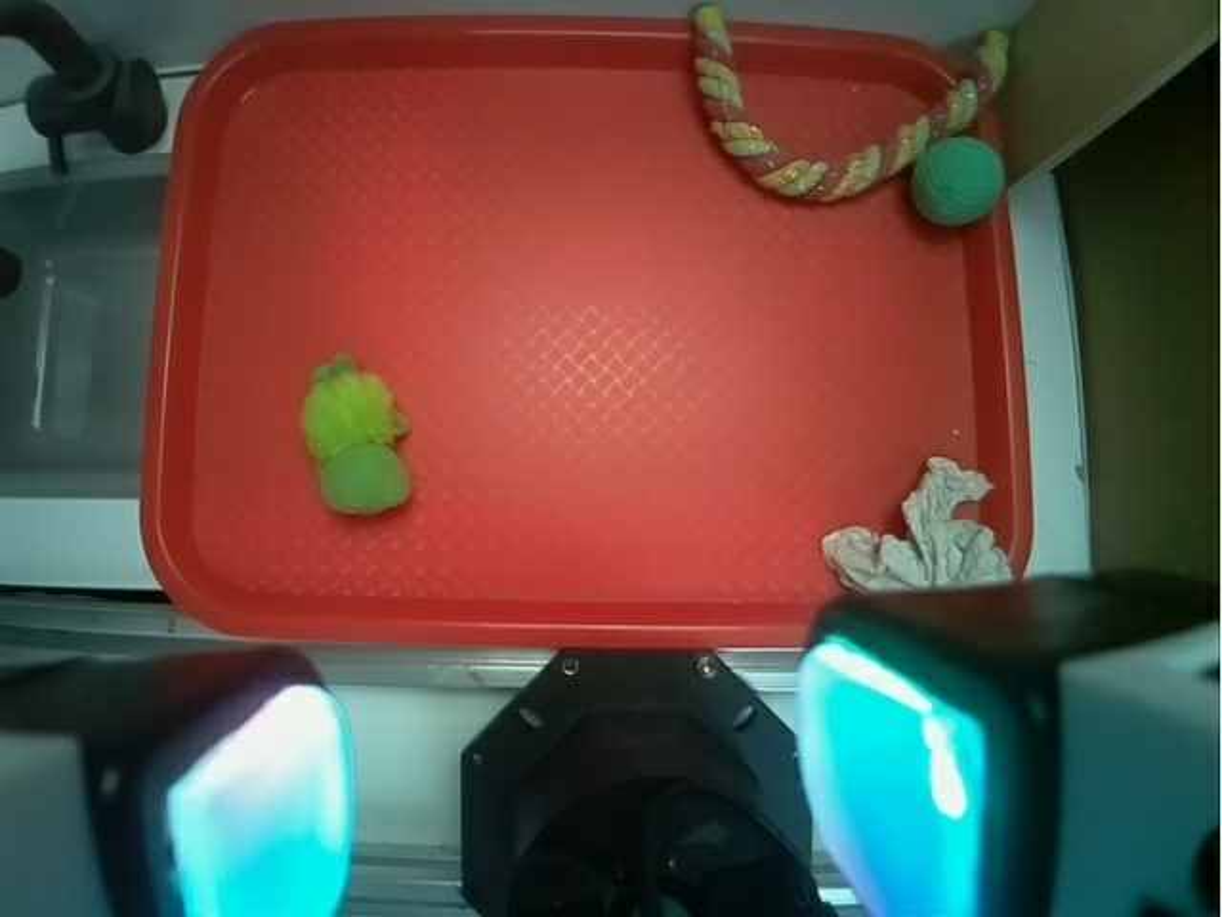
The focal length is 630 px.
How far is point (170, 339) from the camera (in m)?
0.288
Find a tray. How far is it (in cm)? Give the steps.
Pixel: (575, 612)
Opposite edges: (153, 333), (1018, 333)
Size in pixels = 1018 - 153 = 865 px
Real size ~ 41.4 cm
Distance from the camera = focal length * real size / size in pixels = 630 * 41.4 / 865 = 30.2 cm
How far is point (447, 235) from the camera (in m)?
0.307
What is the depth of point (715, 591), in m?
0.294
